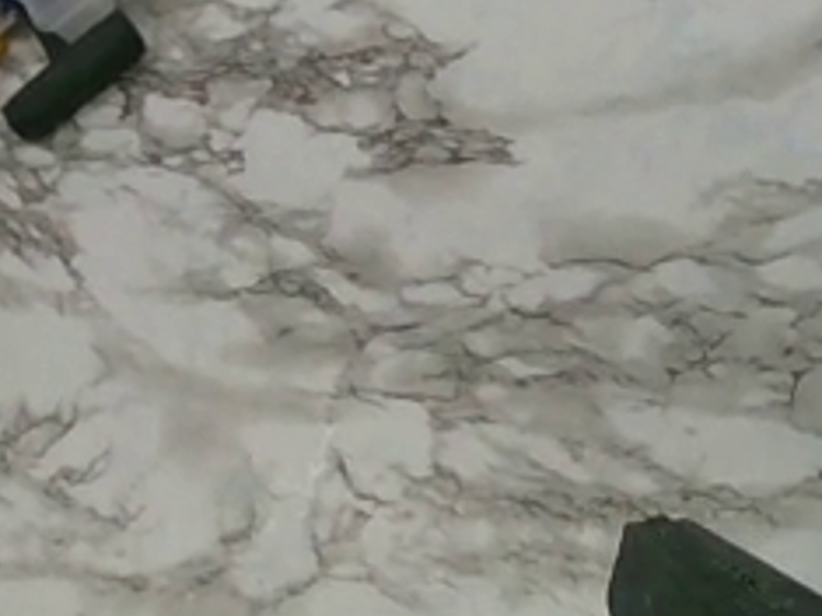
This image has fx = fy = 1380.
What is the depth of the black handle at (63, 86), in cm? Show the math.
True size ≈ 7.3 cm
Edges: (12, 129), (133, 28)
Apparent size = √((133 − 12)² + (129 − 28)²) = 158 px
Distance from the camera = focal length × true size ÷ apparent size = 1380 × 7.3 ÷ 158 = 63.8 cm
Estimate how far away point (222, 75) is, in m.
0.61
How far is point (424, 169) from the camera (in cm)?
55.1
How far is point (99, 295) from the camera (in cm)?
60.8
